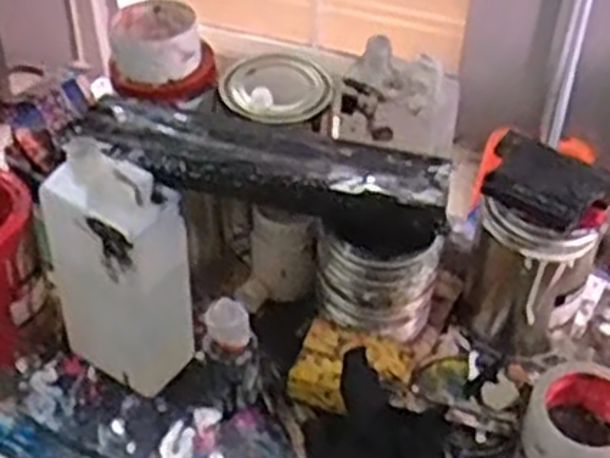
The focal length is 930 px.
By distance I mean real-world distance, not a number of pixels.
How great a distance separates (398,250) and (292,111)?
18.3 cm

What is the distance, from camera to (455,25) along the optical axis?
7.836 feet

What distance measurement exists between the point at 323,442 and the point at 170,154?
27.0 centimetres

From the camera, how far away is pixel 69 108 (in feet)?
2.810

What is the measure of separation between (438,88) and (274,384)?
0.295 metres

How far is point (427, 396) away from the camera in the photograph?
792 mm

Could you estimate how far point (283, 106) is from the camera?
86.2 centimetres

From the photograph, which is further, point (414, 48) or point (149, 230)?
point (414, 48)

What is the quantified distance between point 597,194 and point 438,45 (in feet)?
5.837

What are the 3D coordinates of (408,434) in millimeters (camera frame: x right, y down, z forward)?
(86, 170, 774)

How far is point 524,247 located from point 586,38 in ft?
5.214

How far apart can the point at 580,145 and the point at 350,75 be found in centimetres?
172.1

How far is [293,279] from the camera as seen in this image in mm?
871

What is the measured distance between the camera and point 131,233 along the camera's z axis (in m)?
0.703

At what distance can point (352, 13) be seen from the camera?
100.27 inches

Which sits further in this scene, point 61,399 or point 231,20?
point 231,20

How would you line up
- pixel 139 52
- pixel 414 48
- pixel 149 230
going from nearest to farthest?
pixel 149 230 → pixel 139 52 → pixel 414 48

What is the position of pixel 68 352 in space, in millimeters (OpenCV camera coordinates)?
(-209, 109, 854)

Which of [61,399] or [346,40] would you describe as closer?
[61,399]

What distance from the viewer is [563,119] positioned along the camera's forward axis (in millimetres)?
2367

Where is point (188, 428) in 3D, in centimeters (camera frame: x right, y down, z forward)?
(-9.6, 16.7, 79.9)

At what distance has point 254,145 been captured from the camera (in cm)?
80.6

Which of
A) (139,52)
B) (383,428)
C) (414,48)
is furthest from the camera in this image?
(414,48)
